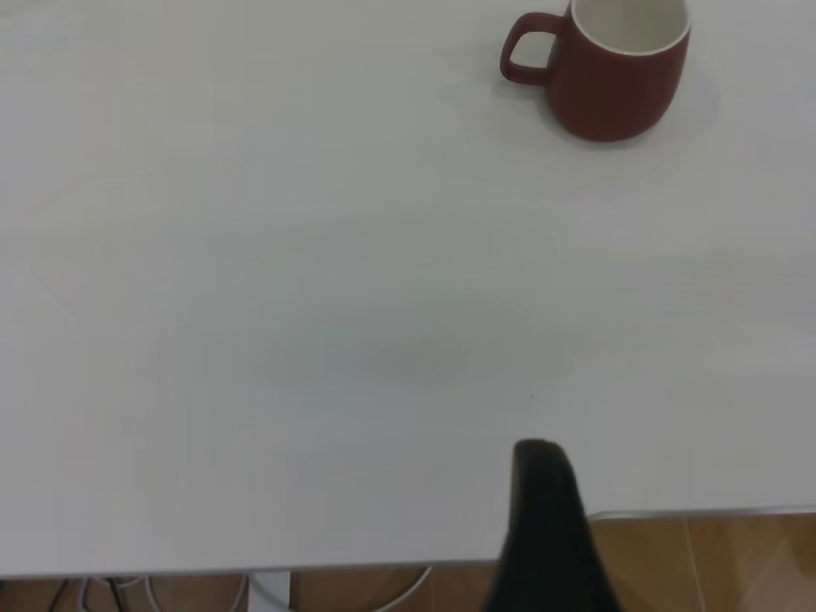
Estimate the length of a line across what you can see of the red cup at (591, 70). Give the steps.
Physical size ≈ 12.7 cm
Endpoints: (501, 70), (681, 70)
Size in pixels = 681 - 501 = 180 px
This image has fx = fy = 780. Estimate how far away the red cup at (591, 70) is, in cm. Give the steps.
Distance = focal length * physical size / size in pixels = 780 * 12.7 / 180 = 55.0 cm
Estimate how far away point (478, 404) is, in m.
0.491
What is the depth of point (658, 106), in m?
0.541
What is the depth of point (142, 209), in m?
0.551
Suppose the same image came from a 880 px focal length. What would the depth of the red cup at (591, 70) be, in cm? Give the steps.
Distance = focal length * physical size / size in pixels = 880 * 12.7 / 180 = 62.1 cm
